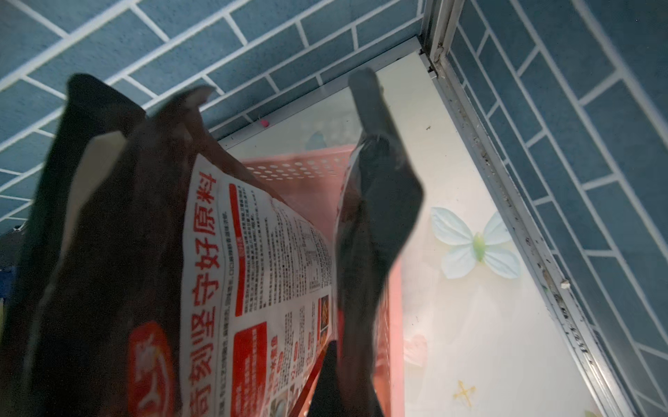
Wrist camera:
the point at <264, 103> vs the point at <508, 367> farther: the point at <264, 103>
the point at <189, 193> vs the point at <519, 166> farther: the point at <519, 166>
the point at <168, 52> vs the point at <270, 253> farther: the point at <168, 52>
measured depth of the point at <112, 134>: 8.8 centimetres
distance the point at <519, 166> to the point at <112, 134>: 39.2 centimetres
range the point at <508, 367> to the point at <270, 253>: 29.4 centimetres
